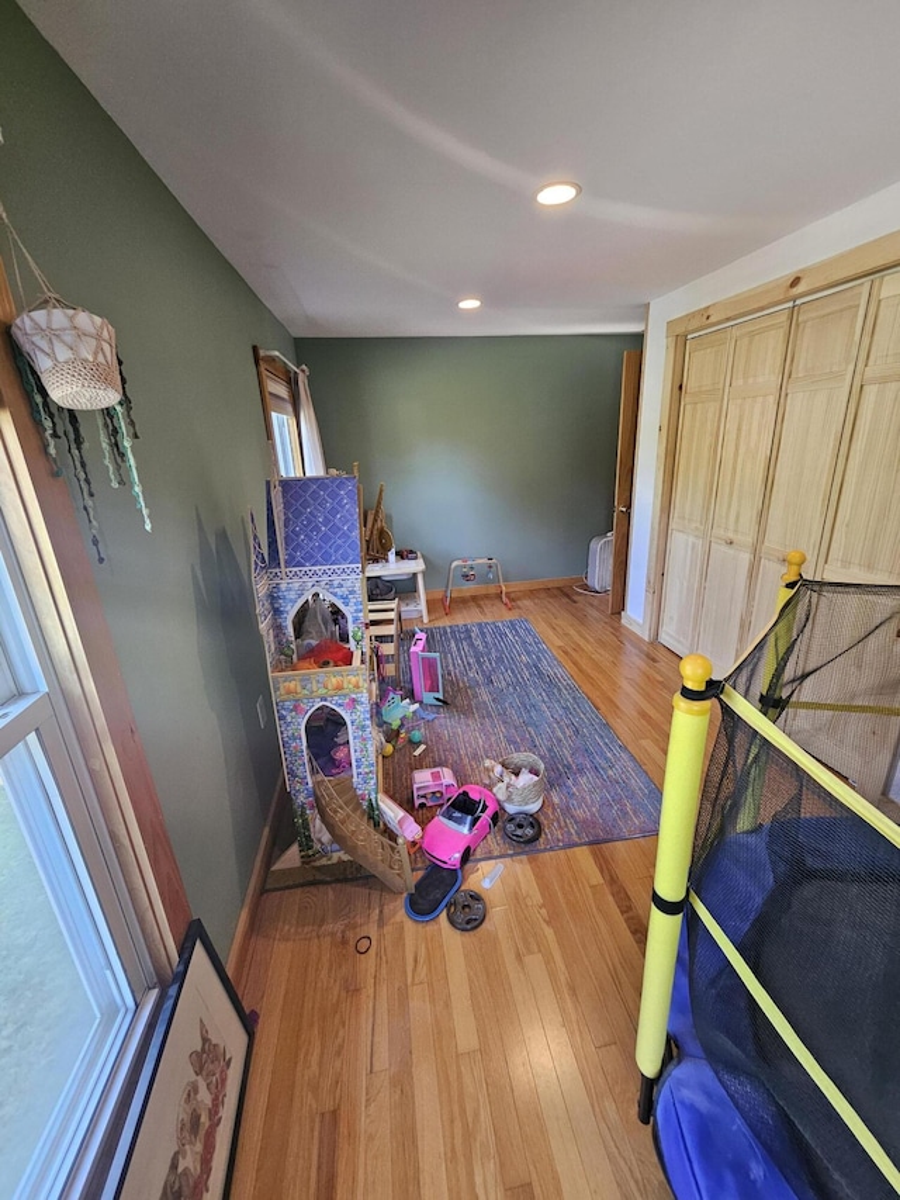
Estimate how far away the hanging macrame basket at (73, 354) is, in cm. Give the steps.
Edge pixels: (58, 298), (58, 406)
True size ~ 16.8 cm
Size in pixels = 406 - 298 = 108 px
Focal length ~ 480 px
Depth = focal length * true size / size in pixels = 480 * 16.8 / 108 = 74.7 cm
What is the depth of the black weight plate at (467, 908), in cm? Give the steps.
Edge pixels: (466, 889), (466, 932)
True size ~ 15.1 cm
Size in pixels = 932 - 889 = 43 px
Depth = focal length * true size / size in pixels = 480 * 15.1 / 43 = 168.6 cm
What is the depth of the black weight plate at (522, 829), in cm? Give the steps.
Edge pixels: (502, 829), (542, 829)
True size ~ 16.2 cm
Size in pixels = 542 - 502 = 40 px
Depth = focal length * true size / size in pixels = 480 * 16.2 / 40 = 194.4 cm
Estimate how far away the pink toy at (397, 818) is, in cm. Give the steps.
Edge pixels: (377, 798), (420, 844)
True size ~ 24.9 cm
Size in pixels = sqrt((420 - 377)**2 + (844 - 798)**2) = 63 px
Depth = focal length * true size / size in pixels = 480 * 24.9 / 63 = 189.7 cm
